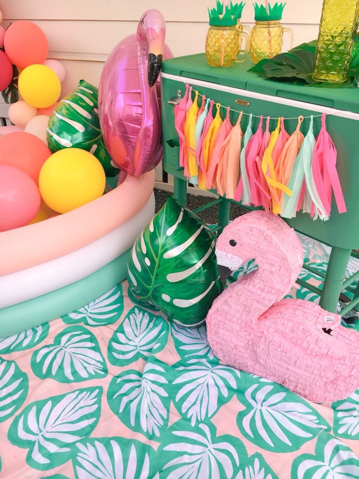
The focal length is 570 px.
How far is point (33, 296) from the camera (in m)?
2.05
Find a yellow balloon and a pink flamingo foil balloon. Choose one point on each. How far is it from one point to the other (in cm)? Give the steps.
Yellow balloon: at (71, 179), depth ≈ 217.7 cm
Pink flamingo foil balloon: at (134, 97), depth ≈ 208.2 cm
Difference in the image plane ≈ 38.4 cm
Depth difference = 217.7 - 208.2 = 9.5 cm
Distance = sqrt(difference in the image plane^2 + depth difference^2) = sqrt(38.4^2 + 9.5^2) = 39.6 cm
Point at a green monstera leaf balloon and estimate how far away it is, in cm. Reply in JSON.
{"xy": [176, 265], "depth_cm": 197.1}
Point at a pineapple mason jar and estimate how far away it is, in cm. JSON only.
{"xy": [223, 40], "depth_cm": 185.2}
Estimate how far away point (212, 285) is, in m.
2.01
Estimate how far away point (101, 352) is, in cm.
203.5
